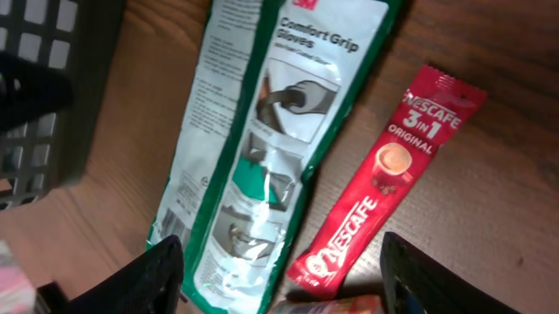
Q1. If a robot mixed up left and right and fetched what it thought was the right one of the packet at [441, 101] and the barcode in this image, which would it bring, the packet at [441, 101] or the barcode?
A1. the barcode

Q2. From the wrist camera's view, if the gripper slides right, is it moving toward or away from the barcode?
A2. away from

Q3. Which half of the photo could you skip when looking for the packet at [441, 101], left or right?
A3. left

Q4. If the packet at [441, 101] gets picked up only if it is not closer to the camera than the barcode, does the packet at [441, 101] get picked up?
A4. no

